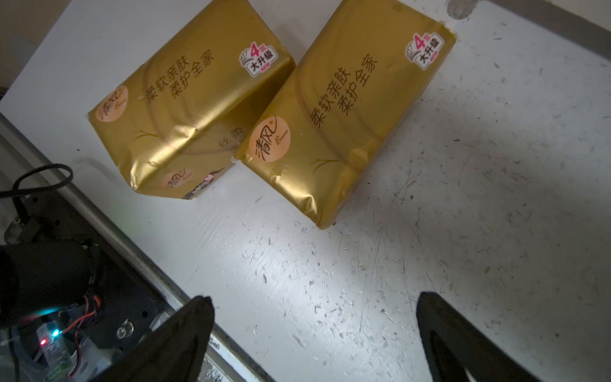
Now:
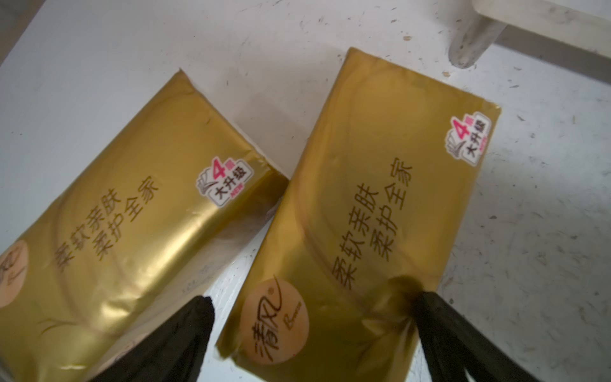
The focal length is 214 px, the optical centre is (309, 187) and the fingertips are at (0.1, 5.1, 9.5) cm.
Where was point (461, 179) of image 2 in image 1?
[411, 76]
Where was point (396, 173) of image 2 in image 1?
[365, 64]
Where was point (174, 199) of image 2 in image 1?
[223, 67]
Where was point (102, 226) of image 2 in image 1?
[176, 78]
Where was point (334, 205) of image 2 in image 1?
[320, 77]
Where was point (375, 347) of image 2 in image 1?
[329, 165]
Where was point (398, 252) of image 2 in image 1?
[354, 112]
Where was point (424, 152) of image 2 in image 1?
[388, 53]
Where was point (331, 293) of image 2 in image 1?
[307, 127]
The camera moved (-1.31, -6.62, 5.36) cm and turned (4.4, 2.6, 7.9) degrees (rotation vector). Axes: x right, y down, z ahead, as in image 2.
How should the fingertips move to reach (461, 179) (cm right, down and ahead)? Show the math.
In image 1: (411, 76)
Lens distortion: small, but non-square pixels can throw off triangulation
Estimated depth ≈ 10.0 cm
Right of the camera = (x - centre x) · depth / focal length = (461 - 309) · 10.0 / 214 = 7.1 cm
Down from the camera = (y - centre y) · depth / focal length = (179 - 187) · 10.0 / 214 = -0.4 cm
Offset = (right, down, depth) - fingertips = (7.1, -0.4, 10.0) - (0.1, 5.1, 9.5) = (7.0, -5.5, 0.5) cm
Between the fingers? no
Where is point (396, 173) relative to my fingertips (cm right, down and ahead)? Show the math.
In image 1: (365, 64)
Lens distortion: small, but non-square pixels can throw off triangulation
Estimated depth ≈ 10.1 cm
Right of the camera = (x - centre x) · depth / focal length = (396 - 309) · 10.1 / 214 = 4.1 cm
Down from the camera = (y - centre y) · depth / focal length = (173 - 187) · 10.1 / 214 = -0.7 cm
Offset = (right, down, depth) - fingertips = (4.1, -0.7, 10.1) - (0.1, 5.1, 9.5) = (4.0, -5.8, 0.6) cm
Between the fingers? no
